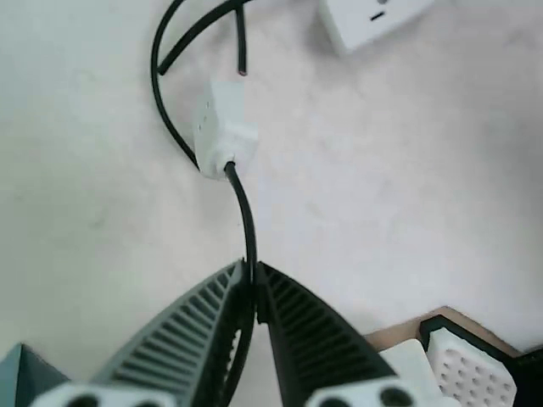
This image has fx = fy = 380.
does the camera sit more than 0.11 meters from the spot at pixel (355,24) yes
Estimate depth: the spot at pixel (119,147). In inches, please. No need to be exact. roughly 9 inches
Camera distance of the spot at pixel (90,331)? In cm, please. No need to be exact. roughly 26 centimeters
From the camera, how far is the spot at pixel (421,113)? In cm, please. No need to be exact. roughly 20 centimeters
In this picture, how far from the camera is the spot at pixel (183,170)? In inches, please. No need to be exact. roughly 9 inches
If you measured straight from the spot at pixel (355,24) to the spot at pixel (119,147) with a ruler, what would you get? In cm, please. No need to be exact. roughly 14 centimeters
